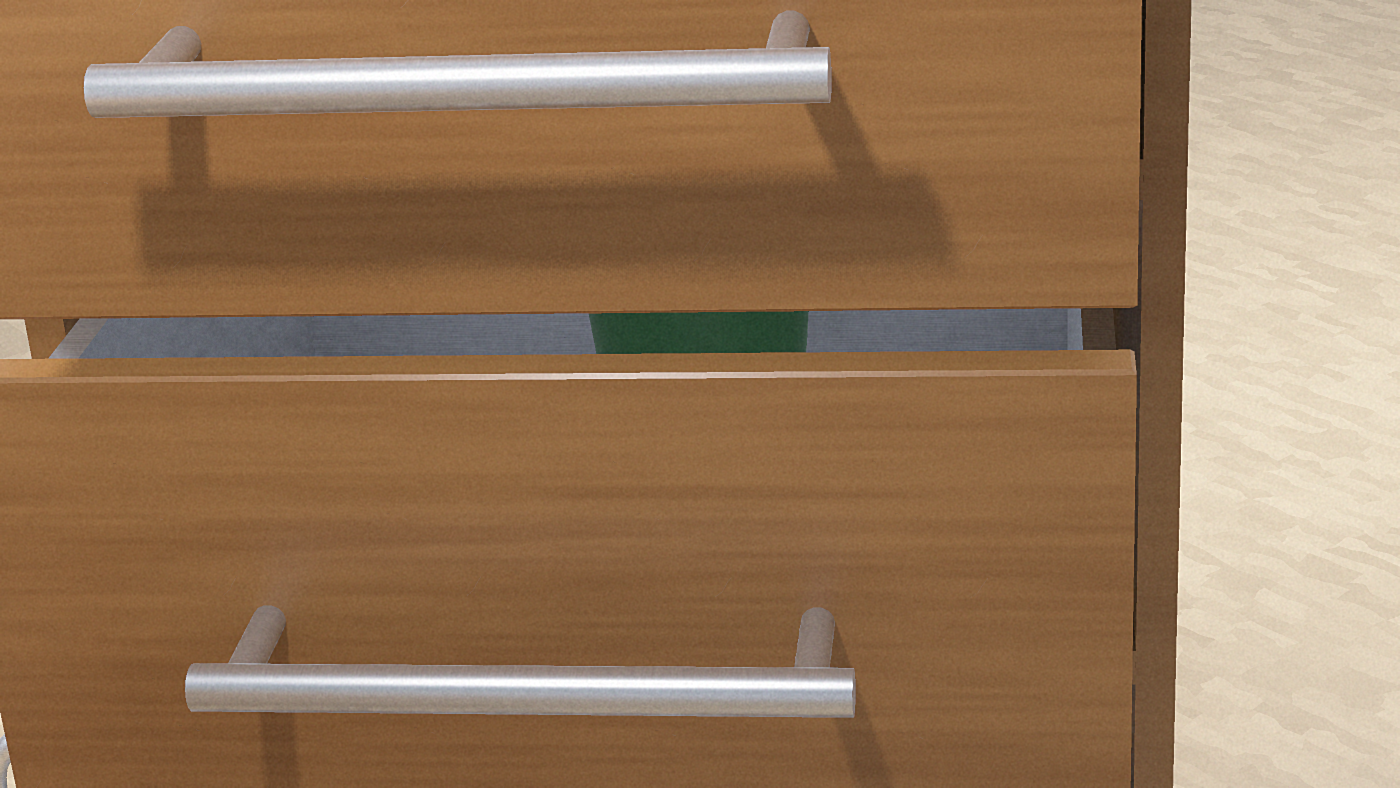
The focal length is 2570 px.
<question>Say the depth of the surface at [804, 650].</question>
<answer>22.7 in.</answer>
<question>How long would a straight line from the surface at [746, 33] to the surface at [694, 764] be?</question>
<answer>7.2 in.</answer>
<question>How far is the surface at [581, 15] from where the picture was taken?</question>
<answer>21.2 in.</answer>
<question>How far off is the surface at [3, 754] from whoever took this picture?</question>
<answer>43.3 in.</answer>
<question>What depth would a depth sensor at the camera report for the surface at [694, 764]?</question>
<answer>24.2 in.</answer>
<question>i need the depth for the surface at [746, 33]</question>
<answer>21.1 in.</answer>
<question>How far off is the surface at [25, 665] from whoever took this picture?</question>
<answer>24.6 in.</answer>
